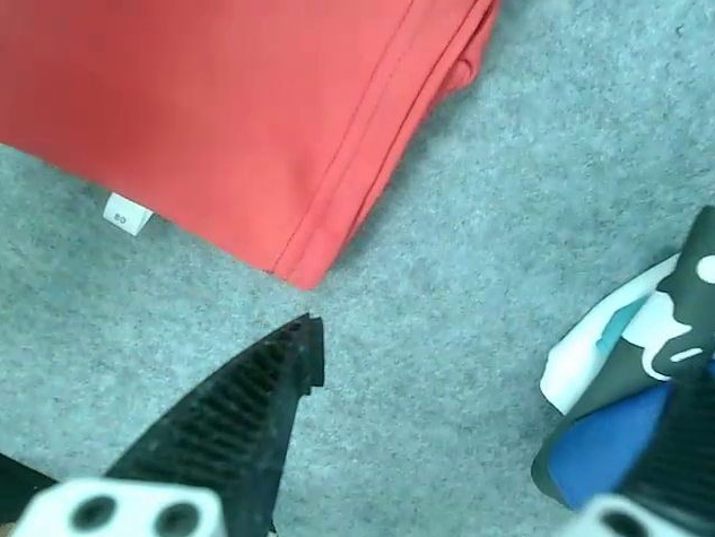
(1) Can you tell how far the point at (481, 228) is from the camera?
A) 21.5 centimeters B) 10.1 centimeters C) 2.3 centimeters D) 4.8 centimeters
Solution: A
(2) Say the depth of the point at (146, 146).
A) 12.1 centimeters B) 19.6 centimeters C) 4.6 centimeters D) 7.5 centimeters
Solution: B
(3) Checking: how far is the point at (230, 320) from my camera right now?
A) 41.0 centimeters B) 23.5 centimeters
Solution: B
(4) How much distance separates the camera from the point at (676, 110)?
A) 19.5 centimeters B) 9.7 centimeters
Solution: A
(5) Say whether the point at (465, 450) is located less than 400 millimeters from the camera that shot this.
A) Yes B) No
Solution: A
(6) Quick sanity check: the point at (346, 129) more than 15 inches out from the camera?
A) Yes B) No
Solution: B
